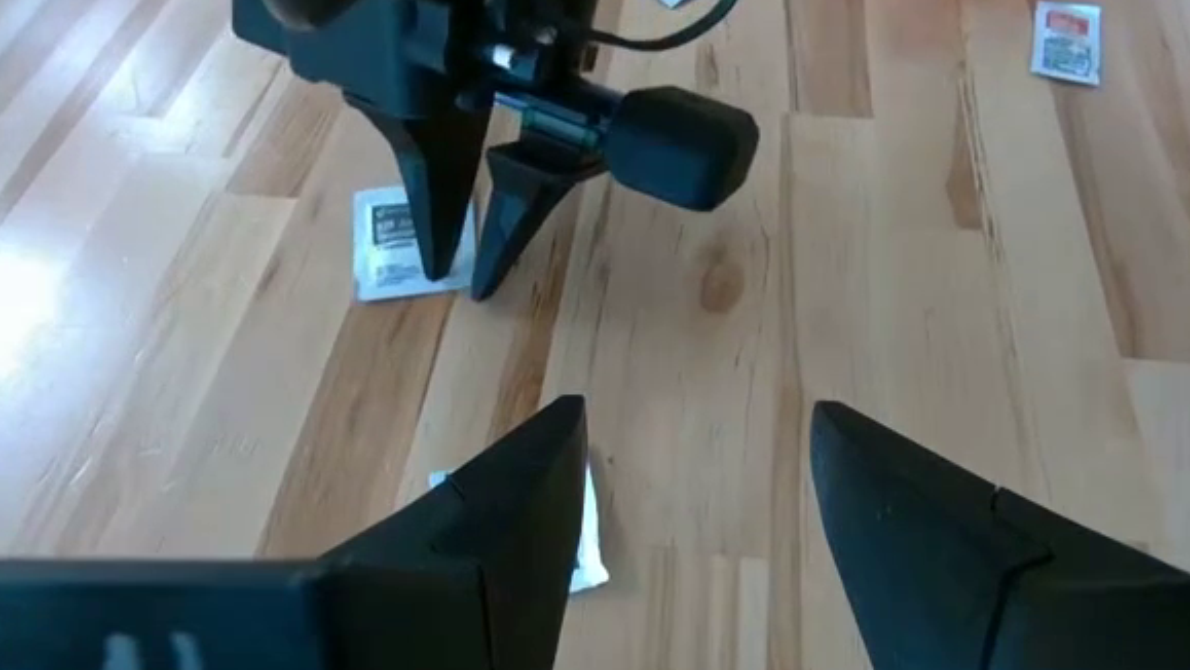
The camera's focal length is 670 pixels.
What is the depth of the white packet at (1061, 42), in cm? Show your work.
Real span ~ 3.4 cm
Edges: (1035, 40), (1100, 46)
Span in the image = sqrt((1100 - 1035)**2 + (46 - 40)**2) = 65 px
Distance = focal length * real span / span in the image = 670 * 3.4 / 65 = 35.0 cm
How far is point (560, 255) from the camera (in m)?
0.288
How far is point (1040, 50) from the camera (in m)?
0.343
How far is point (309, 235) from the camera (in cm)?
29.7
